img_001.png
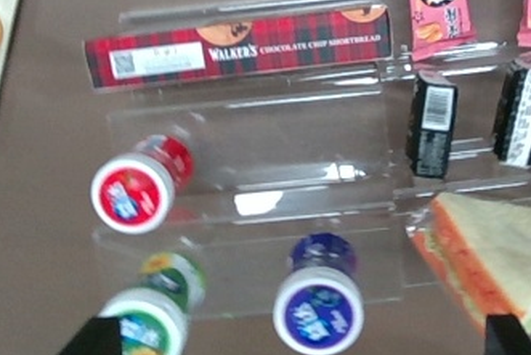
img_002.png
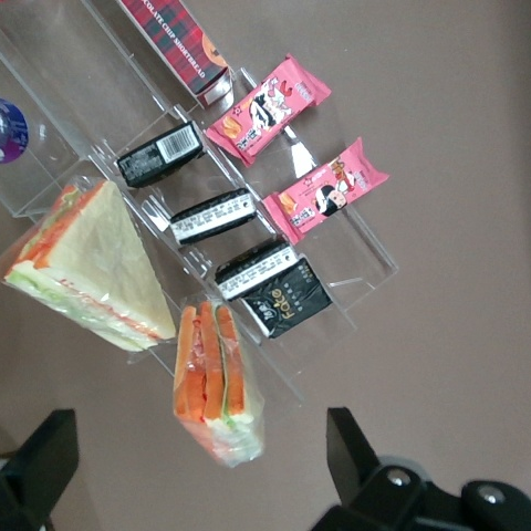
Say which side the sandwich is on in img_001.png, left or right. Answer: right
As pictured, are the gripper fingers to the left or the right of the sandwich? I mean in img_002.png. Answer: right
